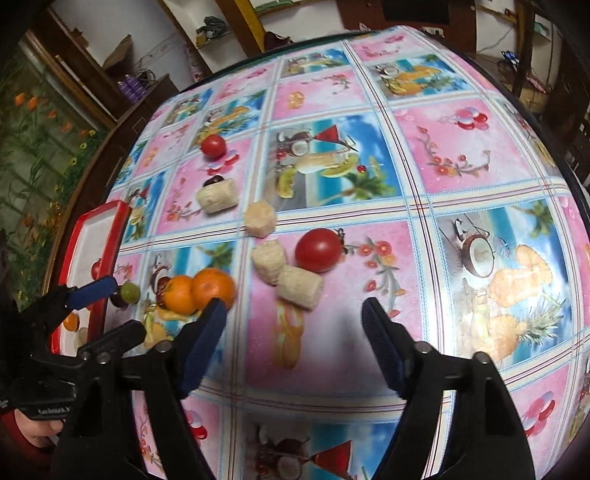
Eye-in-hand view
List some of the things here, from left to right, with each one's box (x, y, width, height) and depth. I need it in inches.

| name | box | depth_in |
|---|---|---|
| purple bottle | [125, 75, 22, 22] | 36.2 |
| white corn cob piece | [196, 178, 43, 36] | 7.9 |
| red tomato | [201, 134, 25, 24] | 9.8 |
| white corn cob piece | [243, 200, 34, 38] | 7.0 |
| white corn cob piece | [251, 240, 36, 45] | 6.1 |
| white corn cob piece | [277, 265, 47, 45] | 5.5 |
| red tomato | [295, 228, 48, 45] | 5.7 |

